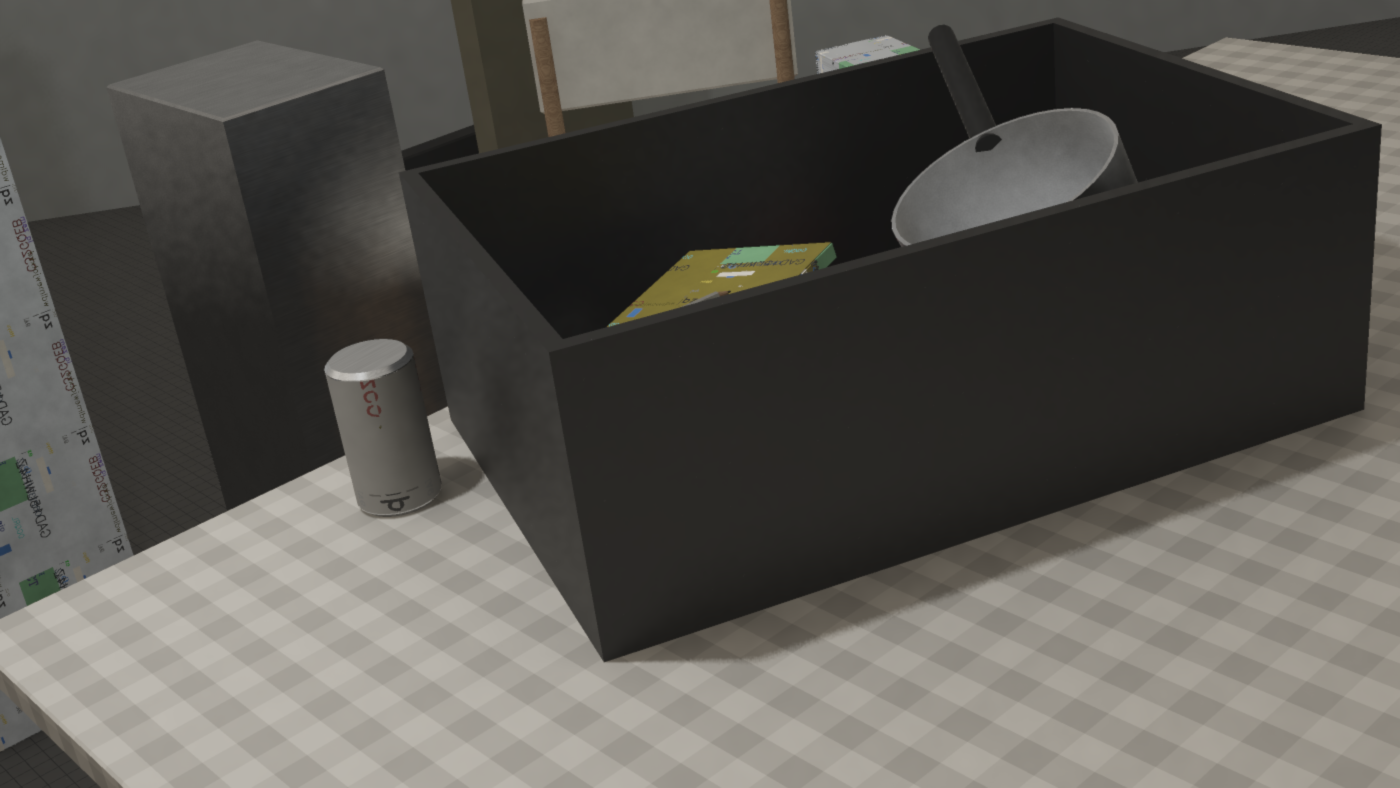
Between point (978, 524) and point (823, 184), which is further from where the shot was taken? point (823, 184)
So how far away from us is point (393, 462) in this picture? About 1.25 m.
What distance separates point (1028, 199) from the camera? 1.28 m or so.
